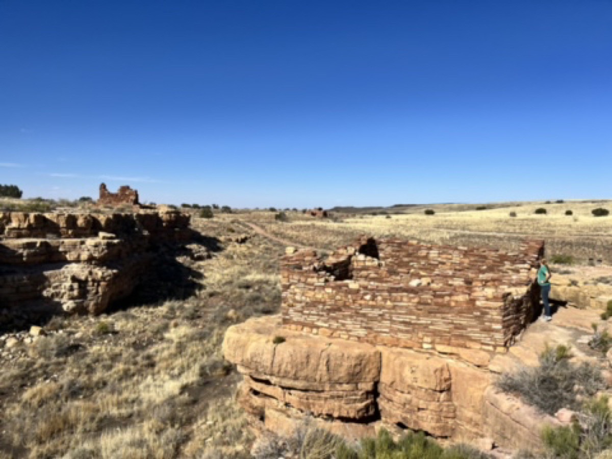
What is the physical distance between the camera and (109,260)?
1647 centimetres

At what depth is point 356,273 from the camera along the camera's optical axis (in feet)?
31.0

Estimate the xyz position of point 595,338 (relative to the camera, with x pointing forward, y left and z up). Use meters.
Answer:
(6.48, -4.71, -1.77)

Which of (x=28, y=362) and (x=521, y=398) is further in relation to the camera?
(x=28, y=362)

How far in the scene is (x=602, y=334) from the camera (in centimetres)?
641

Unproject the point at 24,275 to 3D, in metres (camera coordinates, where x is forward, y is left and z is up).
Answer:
(14.09, 9.97, -1.63)

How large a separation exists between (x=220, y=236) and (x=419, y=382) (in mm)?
28049

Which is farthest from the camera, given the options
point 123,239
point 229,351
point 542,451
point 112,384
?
point 123,239

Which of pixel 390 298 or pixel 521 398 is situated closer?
pixel 521 398

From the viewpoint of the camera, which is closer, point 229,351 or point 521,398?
point 521,398

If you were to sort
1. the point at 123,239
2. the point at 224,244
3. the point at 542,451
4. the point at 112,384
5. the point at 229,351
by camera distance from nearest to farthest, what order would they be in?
the point at 542,451
the point at 229,351
the point at 112,384
the point at 123,239
the point at 224,244

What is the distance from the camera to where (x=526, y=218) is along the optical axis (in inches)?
2138

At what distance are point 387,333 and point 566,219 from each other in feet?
173

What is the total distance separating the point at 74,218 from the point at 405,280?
586 inches

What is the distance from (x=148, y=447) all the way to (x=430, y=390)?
5.03 metres

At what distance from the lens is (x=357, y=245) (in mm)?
10398

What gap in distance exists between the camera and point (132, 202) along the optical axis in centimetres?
3681

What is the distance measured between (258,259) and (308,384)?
842 inches

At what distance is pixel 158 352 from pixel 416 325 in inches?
333

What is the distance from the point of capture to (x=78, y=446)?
283 inches

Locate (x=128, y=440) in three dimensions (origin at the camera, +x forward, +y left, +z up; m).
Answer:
(7.27, 3.25, -3.86)

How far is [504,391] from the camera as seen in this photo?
216 inches

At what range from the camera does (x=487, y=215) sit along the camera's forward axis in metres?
62.8
